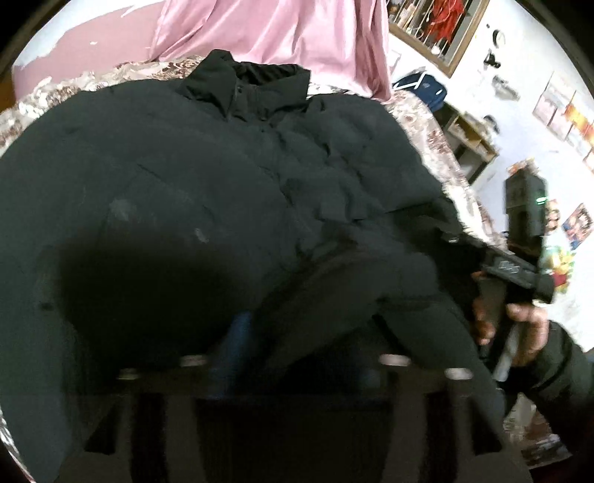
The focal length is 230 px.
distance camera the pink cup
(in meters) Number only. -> no pink cup in view
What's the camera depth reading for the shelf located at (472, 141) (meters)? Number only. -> 1.13
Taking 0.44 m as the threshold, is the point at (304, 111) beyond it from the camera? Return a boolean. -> false
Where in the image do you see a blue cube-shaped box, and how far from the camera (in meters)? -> no blue cube-shaped box in this image
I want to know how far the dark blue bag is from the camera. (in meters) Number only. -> 0.86
